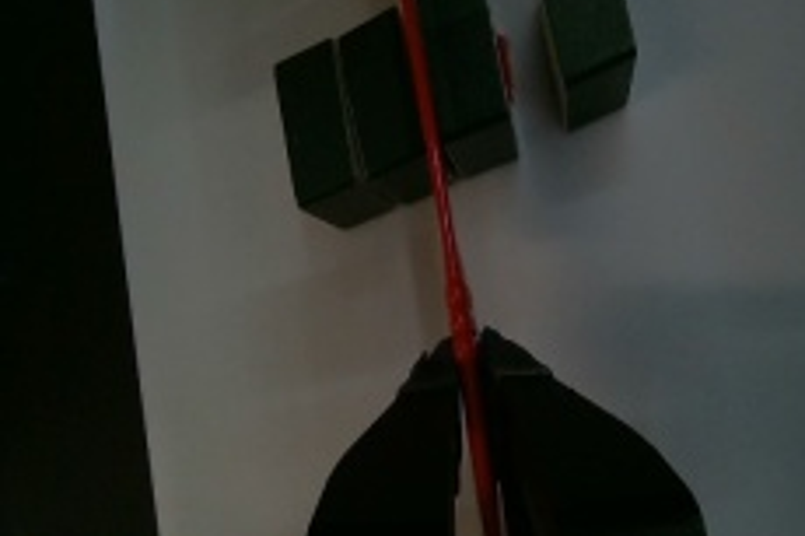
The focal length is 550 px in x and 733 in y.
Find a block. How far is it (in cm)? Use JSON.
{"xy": [589, 36], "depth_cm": 15.5}
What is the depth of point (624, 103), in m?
0.185
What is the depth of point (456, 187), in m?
0.202
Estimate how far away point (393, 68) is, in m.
0.167
